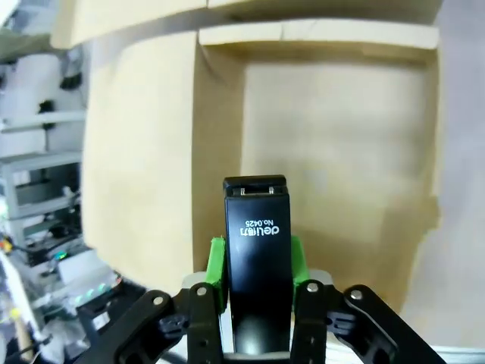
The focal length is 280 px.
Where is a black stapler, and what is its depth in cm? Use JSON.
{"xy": [256, 220], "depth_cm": 11.3}
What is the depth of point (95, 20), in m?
0.218
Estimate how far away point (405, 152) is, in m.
0.218
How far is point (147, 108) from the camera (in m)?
0.230
